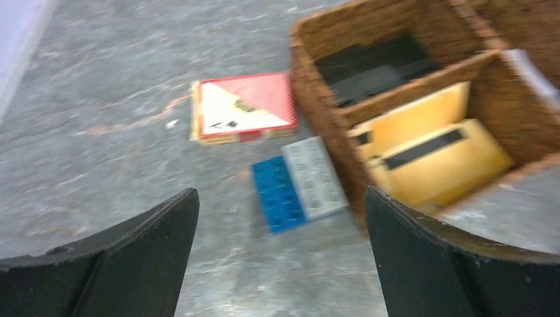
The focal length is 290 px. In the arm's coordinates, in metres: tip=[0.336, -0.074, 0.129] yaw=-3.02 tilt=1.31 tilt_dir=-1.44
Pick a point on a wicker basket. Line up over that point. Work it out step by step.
Wicker basket: pixel (524, 20)
Going straight down, the gripper lands at: (283, 228)
Offset right in the image ≈ 0.257 m
Offset up in the image ≈ 0.212 m
Image right, in the arm's axes = (cos(yaw), sin(yaw)) = (cos(-3.02), sin(-3.02)) = (-0.993, -0.121)
Image up, in the arm's axes = (-sin(yaw), cos(yaw)) = (0.121, -0.993)
Move = offset right · image right + offset up · image up = 0.257 · (-0.993, -0.121) + 0.212 · (0.121, -0.993) = (-0.230, -0.242) m
Goal = tip + move = (0.336, -0.074) + (-0.230, -0.242) = (0.106, -0.316) m
Distance to move = √((-0.230)² + (-0.242)²) = 0.334 m
Lined up to begin with (within 0.02 m)? 0.334 ≥ 0.02, so no
